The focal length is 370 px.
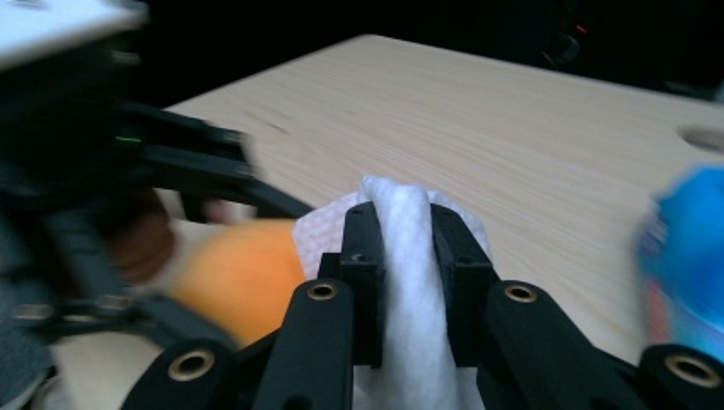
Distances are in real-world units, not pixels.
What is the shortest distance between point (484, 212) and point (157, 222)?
0.233m

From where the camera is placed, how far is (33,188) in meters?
0.142

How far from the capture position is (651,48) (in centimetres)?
129.9

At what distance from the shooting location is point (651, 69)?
4.334 feet

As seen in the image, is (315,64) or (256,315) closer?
(256,315)

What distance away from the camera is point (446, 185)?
33.5cm

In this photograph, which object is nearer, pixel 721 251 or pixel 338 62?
pixel 721 251

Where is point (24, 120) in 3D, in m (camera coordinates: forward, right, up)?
(0.135, -0.123, 0.031)

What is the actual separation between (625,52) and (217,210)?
1.693 m

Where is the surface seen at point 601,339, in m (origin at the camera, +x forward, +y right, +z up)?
(0.211, 0.138, -0.077)

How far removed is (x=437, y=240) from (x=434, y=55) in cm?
57.6

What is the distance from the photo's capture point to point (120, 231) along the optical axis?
0.177 m

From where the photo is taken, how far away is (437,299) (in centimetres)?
8.0

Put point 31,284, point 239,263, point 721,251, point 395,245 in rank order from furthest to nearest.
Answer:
point 721,251, point 31,284, point 239,263, point 395,245

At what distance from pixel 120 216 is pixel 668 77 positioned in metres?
1.681

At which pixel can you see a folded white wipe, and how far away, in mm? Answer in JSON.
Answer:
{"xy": [402, 257], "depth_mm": 87}

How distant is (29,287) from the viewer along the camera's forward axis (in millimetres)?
135

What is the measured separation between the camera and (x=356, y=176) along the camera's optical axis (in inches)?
13.97
